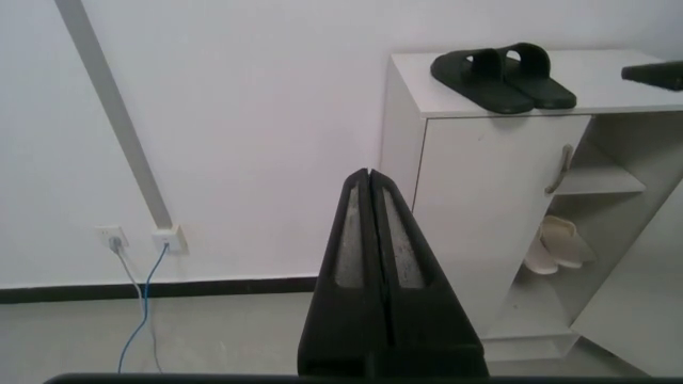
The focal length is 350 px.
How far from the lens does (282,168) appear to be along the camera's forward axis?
90.5cm

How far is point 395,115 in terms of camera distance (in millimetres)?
700

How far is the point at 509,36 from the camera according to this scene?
2.423 ft

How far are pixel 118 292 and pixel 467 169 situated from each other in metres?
1.179

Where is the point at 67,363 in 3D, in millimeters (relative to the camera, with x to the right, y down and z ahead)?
(-820, 498, 1049)

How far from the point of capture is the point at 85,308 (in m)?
1.159

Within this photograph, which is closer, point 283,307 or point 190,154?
point 190,154

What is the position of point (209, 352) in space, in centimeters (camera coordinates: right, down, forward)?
(-40.1, 47.6, 107.3)

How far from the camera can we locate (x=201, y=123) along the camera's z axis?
0.815 meters

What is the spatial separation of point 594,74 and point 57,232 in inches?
53.95

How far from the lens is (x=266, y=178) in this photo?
92.3 centimetres

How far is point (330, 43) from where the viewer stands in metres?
0.725

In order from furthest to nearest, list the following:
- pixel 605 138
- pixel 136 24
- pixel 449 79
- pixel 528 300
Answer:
pixel 528 300
pixel 605 138
pixel 136 24
pixel 449 79

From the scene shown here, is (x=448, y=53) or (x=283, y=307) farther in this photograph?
(x=283, y=307)

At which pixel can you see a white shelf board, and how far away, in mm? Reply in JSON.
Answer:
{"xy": [598, 182], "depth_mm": 762}

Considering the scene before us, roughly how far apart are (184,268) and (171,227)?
18.6 cm

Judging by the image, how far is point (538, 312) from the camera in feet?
3.373

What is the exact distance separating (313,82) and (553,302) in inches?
37.04
